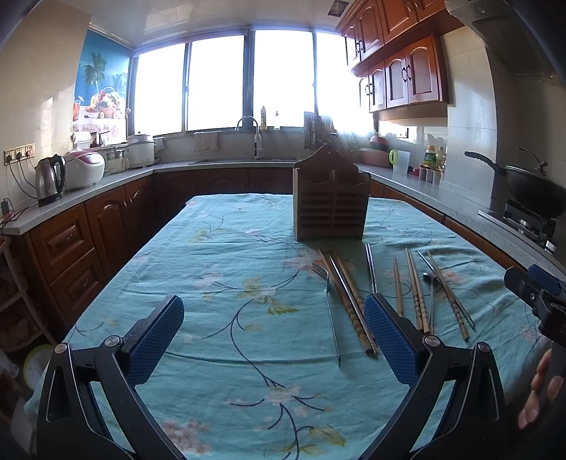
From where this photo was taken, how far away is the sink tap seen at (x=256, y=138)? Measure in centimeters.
Approx. 167.3 cm
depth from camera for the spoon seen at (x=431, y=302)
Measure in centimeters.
Approx. 23.0 cm
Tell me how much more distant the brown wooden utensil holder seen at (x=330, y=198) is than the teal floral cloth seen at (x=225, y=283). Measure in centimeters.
Approx. 10.1 cm
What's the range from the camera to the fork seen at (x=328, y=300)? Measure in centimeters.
Approx. 25.6 cm
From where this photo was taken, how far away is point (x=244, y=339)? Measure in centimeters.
Approx. 20.0 cm
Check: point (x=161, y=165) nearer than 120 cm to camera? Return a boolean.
False
